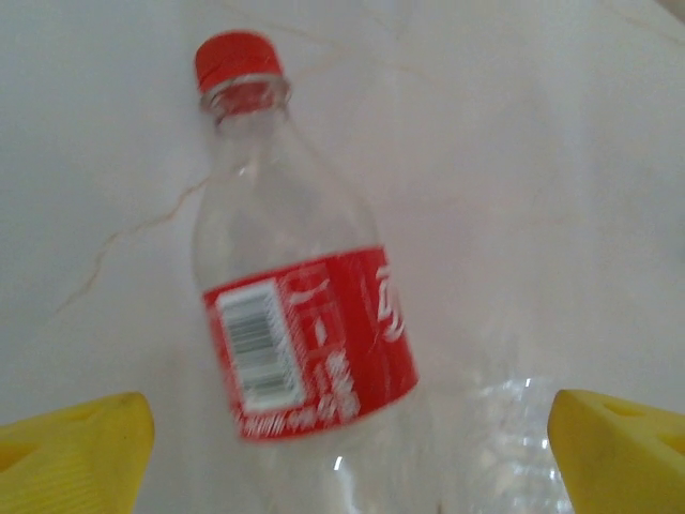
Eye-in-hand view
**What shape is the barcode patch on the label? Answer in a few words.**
Roughly rectangular

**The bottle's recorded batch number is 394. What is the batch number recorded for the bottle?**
The bottle's recorded batch number is 394.

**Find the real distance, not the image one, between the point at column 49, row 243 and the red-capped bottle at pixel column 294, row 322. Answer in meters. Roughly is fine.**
Approximately 0.11 metres.

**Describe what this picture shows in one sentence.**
A clear plastic bottle with a red cap and a red label lies on a pale, veined surface, with yellow gripper fingers at the lower left and right edges.

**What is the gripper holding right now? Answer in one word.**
Nothing

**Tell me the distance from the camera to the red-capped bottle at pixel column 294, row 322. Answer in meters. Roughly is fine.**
Maybe 0.11 metres.

